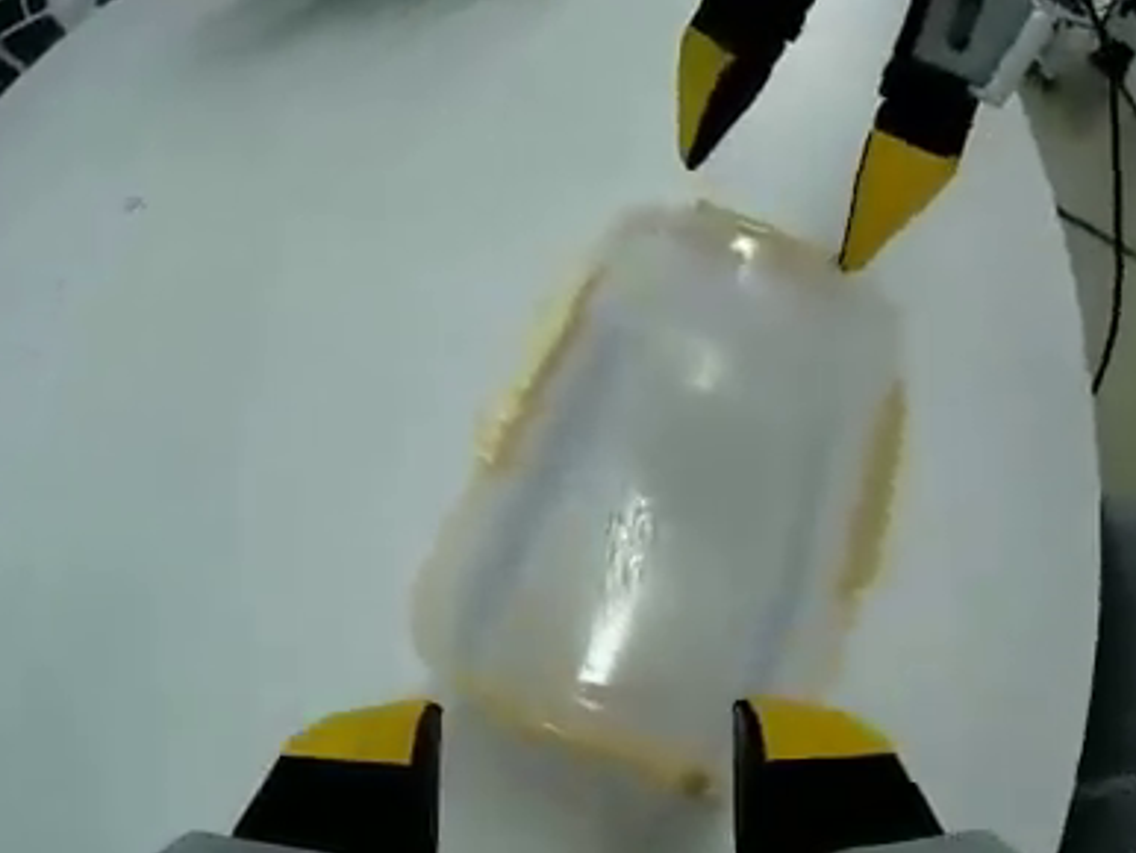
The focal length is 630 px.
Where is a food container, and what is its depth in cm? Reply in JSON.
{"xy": [654, 554], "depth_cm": 23.2}
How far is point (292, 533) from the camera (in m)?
0.227
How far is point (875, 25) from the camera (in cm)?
45.8
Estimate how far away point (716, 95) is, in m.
0.182
